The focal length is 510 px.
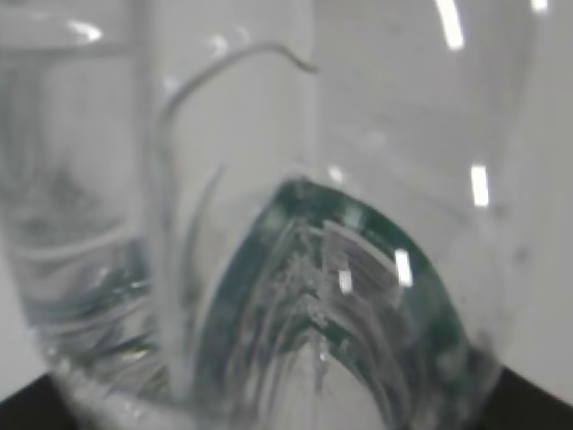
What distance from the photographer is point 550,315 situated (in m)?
0.301

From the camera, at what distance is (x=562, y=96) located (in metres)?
0.297

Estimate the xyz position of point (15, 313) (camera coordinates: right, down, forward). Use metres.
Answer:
(-0.188, 0.068, 0.355)

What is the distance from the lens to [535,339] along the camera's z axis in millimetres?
302

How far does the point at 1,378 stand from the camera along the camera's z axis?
0.347 m

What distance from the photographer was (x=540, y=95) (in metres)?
0.300

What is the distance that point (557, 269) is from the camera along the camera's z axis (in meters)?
0.300

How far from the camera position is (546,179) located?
29.9 cm

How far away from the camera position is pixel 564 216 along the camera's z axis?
298 mm

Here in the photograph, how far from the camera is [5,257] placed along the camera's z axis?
0.342 m
